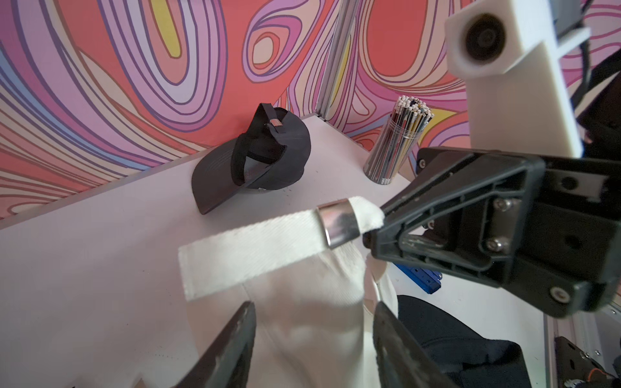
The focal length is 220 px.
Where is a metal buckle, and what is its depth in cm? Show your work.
Location: (337, 222)
Opposite edges: (323, 228), (355, 218)
Size in pixels = √((355 - 323)² + (228 - 218)²) = 34 px
Actual size ≈ 1.6 cm
Distance from the camera = focal length × actual size / size in pixels = 220 × 1.6 / 34 = 10.4 cm
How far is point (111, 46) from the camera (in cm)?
31.5
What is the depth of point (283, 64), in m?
0.565
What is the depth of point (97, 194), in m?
0.373
